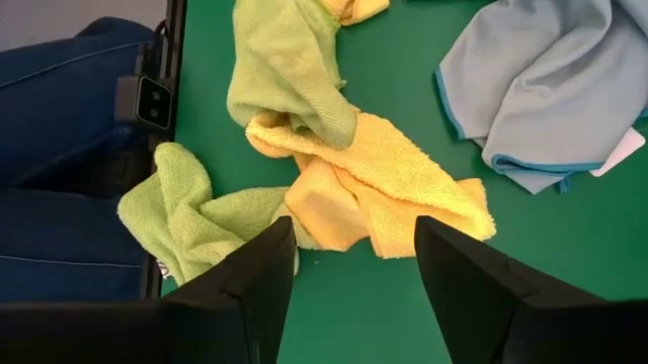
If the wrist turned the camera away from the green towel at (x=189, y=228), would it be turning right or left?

right

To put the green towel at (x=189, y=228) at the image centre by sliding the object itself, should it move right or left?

right

